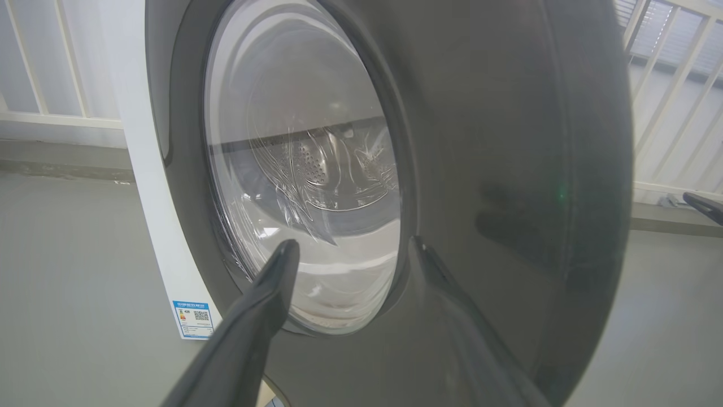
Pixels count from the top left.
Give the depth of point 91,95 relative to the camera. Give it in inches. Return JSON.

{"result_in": 40.4}

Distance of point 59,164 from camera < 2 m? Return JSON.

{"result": true}

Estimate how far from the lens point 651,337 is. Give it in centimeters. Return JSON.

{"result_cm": 73.4}

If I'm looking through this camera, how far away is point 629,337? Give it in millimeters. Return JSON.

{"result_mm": 730}

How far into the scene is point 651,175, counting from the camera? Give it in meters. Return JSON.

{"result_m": 1.259}

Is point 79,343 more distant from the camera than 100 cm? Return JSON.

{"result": false}

